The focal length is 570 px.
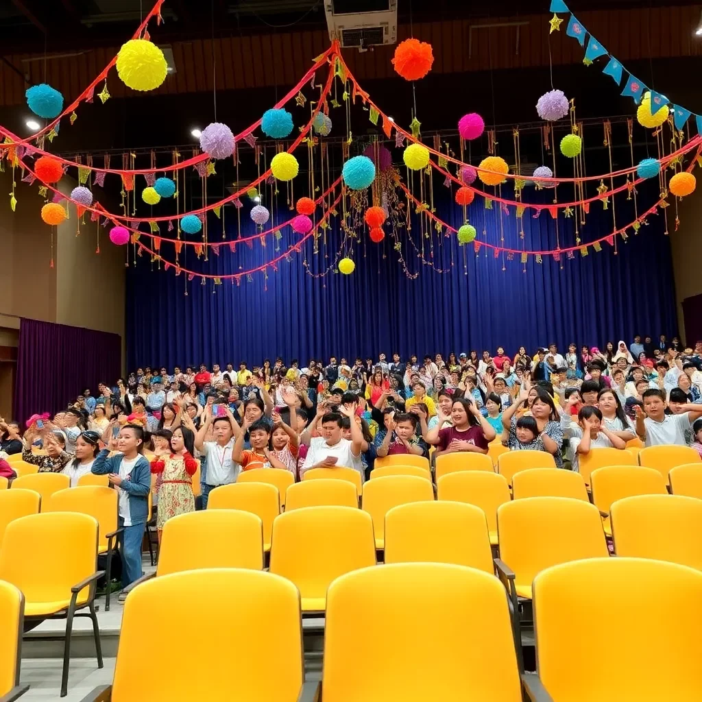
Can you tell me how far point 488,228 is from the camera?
16406mm

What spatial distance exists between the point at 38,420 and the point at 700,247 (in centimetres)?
1479

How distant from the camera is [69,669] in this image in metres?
3.03

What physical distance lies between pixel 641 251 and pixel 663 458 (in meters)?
13.5

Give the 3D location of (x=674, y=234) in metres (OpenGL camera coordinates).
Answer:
(8.94, 3.21, -15.69)

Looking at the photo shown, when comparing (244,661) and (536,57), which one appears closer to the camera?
(244,661)

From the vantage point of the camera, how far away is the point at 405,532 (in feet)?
9.32

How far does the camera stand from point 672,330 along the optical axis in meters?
15.8

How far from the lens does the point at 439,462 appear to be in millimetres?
4605

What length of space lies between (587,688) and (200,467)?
4.30 metres

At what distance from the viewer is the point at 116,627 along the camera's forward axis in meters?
3.32

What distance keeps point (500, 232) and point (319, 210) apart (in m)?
5.26

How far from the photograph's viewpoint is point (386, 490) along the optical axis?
3.82 m

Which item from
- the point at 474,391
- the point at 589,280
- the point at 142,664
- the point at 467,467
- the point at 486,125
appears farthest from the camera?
the point at 589,280

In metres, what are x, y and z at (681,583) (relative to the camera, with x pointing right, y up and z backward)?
(1.04, -0.73, -1.78)

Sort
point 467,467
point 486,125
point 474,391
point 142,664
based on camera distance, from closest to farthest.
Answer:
point 142,664
point 467,467
point 474,391
point 486,125

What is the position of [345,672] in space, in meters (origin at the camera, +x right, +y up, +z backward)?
(-0.02, -0.97, -1.71)

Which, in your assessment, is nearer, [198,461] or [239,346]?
[198,461]

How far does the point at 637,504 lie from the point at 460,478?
4.09 ft

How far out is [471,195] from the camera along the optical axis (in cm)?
793

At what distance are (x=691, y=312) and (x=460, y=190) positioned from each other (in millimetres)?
9886

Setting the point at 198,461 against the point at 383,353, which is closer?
the point at 198,461

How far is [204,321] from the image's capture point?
1753 centimetres
